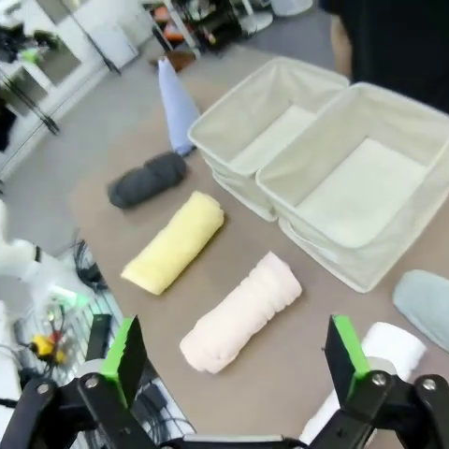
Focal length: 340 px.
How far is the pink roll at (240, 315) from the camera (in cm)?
52.5
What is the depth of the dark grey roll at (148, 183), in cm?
82.3
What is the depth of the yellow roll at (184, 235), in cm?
65.3
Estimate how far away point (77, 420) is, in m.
0.091
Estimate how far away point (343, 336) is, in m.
0.116
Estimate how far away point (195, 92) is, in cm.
100.5
